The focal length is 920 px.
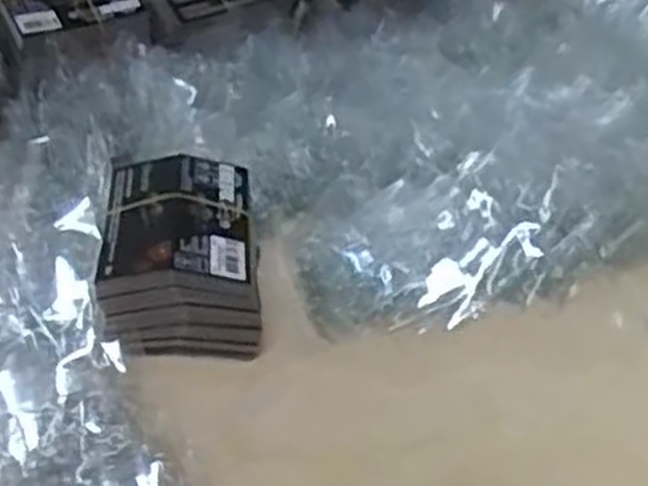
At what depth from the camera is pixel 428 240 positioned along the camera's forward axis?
542mm

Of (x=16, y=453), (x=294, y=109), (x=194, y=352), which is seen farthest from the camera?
(x=294, y=109)

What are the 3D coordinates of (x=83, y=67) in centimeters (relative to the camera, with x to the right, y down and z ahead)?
(-16.3, -12.0, 61.2)

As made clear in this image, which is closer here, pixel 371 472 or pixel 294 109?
pixel 371 472

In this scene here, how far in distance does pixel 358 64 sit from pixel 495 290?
19.6 centimetres

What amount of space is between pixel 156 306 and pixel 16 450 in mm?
95

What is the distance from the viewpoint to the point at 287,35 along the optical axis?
2.213ft

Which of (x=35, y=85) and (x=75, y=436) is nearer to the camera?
(x=75, y=436)

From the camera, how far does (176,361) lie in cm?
48.1

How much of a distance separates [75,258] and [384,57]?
269mm

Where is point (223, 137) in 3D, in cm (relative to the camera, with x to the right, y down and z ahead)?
(-6.2, -6.5, 56.9)

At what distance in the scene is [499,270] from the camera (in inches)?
20.70

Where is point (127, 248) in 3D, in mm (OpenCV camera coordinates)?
(-98, 3, 454)

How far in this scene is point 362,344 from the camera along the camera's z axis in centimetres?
50.7

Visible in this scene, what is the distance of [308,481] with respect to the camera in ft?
1.428

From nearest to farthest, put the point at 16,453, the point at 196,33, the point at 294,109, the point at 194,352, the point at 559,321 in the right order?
1. the point at 16,453
2. the point at 194,352
3. the point at 559,321
4. the point at 294,109
5. the point at 196,33

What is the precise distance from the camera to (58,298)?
0.465m

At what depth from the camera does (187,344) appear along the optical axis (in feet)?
1.547

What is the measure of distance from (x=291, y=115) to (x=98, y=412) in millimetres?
245

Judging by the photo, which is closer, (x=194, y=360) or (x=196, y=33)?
(x=194, y=360)

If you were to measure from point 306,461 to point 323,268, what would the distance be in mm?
124

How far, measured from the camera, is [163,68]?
624mm

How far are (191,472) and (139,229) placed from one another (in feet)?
0.419
